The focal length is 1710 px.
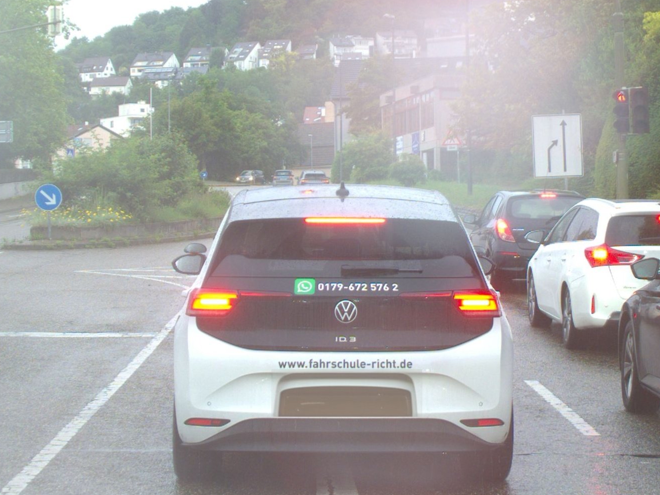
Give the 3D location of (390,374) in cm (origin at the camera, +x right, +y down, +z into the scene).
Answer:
(29, 61, 828)

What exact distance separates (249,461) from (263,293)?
81 centimetres

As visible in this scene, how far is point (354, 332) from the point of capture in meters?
8.29

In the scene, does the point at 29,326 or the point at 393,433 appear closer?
the point at 393,433

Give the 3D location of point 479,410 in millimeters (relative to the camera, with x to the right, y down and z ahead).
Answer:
(727, 788, 8343)

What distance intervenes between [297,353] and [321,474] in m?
0.60

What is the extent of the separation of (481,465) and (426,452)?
337mm

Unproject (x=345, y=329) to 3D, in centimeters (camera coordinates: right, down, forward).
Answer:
(8, 40, 835)

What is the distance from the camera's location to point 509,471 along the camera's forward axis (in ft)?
27.7

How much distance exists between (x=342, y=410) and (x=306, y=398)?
0.20 metres

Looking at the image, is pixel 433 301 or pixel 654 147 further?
pixel 654 147

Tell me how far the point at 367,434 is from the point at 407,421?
0.68 feet

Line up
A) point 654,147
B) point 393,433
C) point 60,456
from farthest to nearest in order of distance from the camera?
point 654,147
point 60,456
point 393,433

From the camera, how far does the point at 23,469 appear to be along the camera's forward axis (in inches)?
367

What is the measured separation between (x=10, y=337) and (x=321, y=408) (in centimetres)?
952

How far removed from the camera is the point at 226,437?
8.38m

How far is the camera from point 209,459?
8258mm

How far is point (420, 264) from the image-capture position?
27.5 ft

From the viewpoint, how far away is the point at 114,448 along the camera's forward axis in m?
10.2

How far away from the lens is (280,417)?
8297 mm

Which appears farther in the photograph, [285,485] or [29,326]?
[29,326]

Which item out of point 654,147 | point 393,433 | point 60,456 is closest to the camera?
point 393,433

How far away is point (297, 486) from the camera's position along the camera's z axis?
8.32 m
